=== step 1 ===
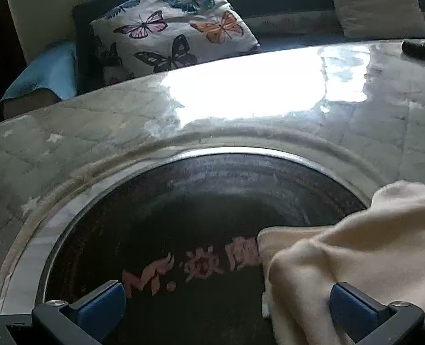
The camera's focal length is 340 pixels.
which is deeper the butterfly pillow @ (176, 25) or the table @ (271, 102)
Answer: butterfly pillow
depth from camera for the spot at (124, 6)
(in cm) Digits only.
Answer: 137.6
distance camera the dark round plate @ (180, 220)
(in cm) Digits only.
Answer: 23.5
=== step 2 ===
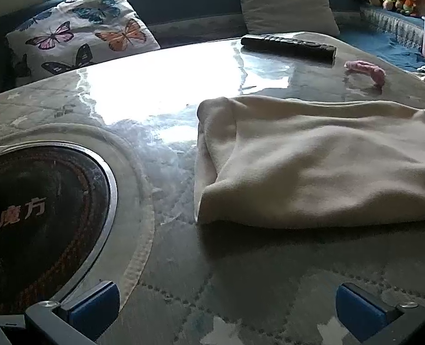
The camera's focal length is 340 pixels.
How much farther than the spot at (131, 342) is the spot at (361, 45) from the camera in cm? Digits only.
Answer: 152.6
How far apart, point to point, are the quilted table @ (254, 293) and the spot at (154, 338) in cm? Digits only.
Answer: 6.3
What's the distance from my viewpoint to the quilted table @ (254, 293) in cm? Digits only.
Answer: 18.6
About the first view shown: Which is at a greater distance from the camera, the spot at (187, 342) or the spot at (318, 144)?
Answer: spot at (318, 144)
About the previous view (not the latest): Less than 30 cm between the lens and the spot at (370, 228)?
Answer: yes
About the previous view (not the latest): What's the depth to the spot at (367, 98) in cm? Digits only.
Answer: 33.8
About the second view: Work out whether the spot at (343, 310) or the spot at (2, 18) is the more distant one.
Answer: spot at (2, 18)
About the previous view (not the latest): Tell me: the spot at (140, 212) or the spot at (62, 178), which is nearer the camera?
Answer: spot at (140, 212)
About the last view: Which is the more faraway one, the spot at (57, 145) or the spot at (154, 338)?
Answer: spot at (57, 145)
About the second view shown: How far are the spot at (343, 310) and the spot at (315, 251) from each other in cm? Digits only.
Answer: 8.9
